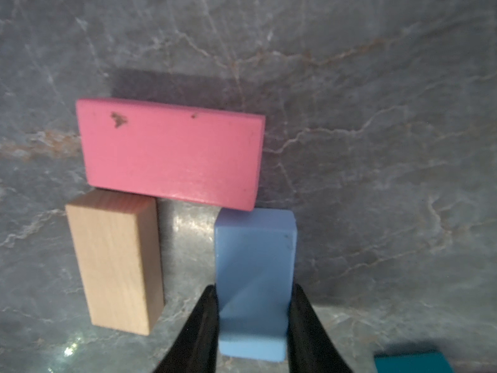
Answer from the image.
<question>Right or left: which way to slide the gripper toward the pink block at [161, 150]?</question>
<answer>left</answer>
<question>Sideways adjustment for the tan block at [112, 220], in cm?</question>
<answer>left 5.2 cm</answer>
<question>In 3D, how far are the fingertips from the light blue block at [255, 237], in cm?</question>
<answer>approximately 3.9 cm</answer>
